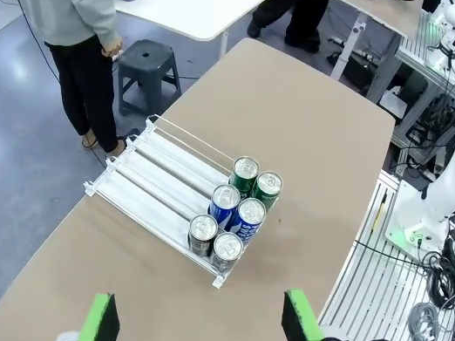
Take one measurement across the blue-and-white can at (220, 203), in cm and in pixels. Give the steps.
Actual size ≈ 4.9 cm
Endpoints: (211, 200), (236, 210)
Size in the image = sqrt((236 - 211)^2 + (210 - 200)^2) = 27 px
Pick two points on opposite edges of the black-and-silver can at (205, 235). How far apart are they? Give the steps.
Actual size ≈ 4.8 cm
Endpoints: (188, 235), (215, 235)
Size in the image = 215 - 188 = 27 px
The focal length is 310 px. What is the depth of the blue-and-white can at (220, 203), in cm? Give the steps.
Depth = focal length * actual size / size in the image = 310 * 4.9 / 27 = 56.3 cm
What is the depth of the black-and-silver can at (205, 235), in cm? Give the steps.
Depth = focal length * actual size / size in the image = 310 * 4.8 / 27 = 55.1 cm
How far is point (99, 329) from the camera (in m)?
0.117
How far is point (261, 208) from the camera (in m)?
0.567
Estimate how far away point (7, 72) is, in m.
2.125
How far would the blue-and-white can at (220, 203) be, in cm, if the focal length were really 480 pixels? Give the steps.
Depth = focal length * actual size / size in the image = 480 * 4.9 / 27 = 87.1 cm
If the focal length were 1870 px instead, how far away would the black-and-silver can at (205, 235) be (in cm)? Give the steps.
Depth = focal length * actual size / size in the image = 1870 * 4.8 / 27 = 332.4 cm
